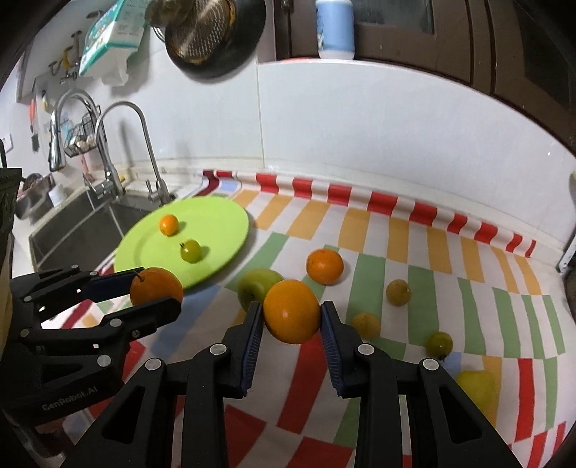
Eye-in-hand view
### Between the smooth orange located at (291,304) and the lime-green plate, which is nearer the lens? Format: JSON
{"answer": "smooth orange"}

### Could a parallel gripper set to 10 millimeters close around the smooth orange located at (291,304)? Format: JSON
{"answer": false}

